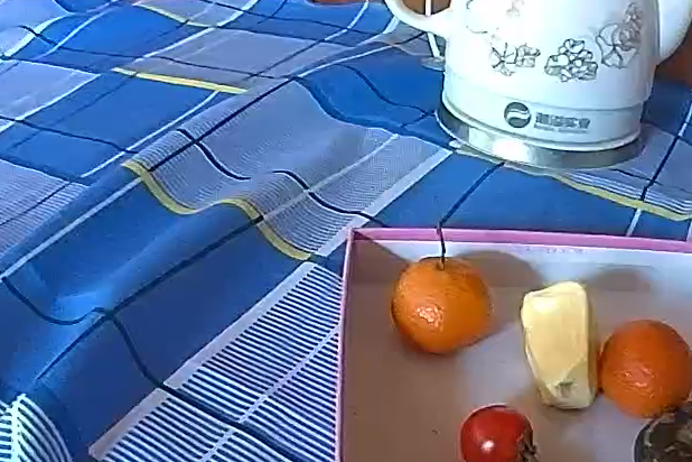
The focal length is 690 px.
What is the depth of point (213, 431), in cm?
25.4
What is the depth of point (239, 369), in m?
0.281
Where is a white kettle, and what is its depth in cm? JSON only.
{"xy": [559, 25], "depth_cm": 39.2}
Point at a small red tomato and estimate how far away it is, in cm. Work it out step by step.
Pixel: (497, 435)
Edges: (460, 452), (532, 434)
Size in pixels = √((532 − 460)² + (452 − 434)²) = 74 px
Real size ≈ 2.5 cm
Distance = focal length × real size ÷ size in pixels = 690 × 2.5 ÷ 74 = 23.3 cm
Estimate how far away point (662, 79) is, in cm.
57.4
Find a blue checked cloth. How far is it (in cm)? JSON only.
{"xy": [37, 252], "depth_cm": 31.5}
